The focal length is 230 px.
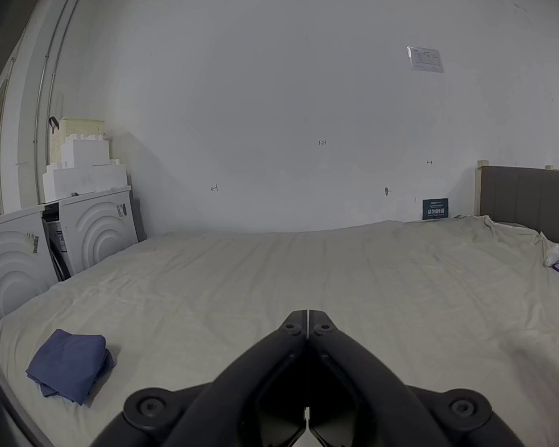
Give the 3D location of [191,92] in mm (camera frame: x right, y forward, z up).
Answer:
(-566, 1197, 793)

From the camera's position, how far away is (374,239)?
35.56 inches

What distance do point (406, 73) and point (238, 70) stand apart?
96.8 centimetres

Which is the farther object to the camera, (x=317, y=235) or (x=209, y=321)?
(x=317, y=235)

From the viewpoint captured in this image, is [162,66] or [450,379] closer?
[450,379]

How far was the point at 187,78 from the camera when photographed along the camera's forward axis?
1.178 meters

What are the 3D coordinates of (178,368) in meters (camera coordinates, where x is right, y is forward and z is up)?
(-0.193, 0.345, -0.267)

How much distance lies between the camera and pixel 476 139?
948 millimetres

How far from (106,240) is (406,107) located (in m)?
1.842

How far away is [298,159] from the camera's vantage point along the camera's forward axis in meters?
1.187

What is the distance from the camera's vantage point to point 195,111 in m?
1.221

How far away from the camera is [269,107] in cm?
114.5

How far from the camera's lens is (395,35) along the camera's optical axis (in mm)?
896

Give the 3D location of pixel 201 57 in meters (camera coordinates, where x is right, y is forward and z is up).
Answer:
(-0.525, 1.131, 1.022)

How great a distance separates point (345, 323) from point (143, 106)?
1.710m

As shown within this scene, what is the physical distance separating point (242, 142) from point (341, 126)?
0.553m

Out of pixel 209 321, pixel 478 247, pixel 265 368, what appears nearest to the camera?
pixel 265 368

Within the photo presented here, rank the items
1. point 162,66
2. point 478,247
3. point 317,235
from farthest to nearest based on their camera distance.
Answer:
point 162,66, point 317,235, point 478,247

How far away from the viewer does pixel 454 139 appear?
3.230 ft

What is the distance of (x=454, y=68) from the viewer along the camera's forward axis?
86.7 cm

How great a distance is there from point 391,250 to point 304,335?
77.8cm

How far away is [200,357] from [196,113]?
1.293 metres
